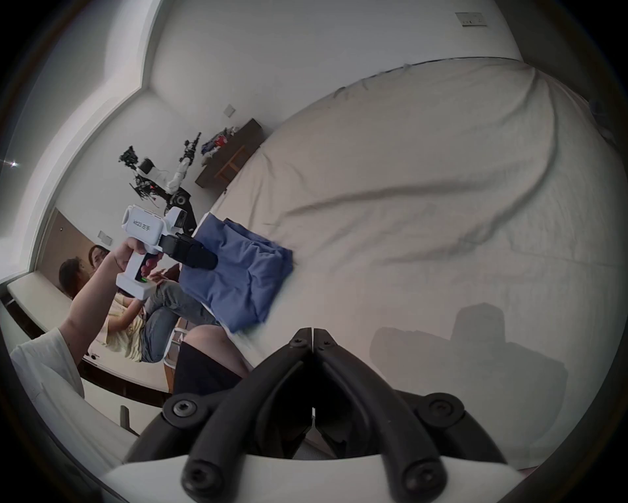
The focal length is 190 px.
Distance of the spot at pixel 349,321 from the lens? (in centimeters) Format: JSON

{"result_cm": 20.3}

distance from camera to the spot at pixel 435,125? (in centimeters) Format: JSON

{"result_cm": 27.3}

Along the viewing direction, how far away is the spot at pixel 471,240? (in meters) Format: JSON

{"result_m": 0.156}

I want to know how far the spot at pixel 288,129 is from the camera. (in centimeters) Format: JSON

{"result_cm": 104.0}

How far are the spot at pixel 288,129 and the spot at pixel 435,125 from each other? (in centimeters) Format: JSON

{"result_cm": 102.0}

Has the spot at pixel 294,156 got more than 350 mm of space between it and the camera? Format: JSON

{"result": true}

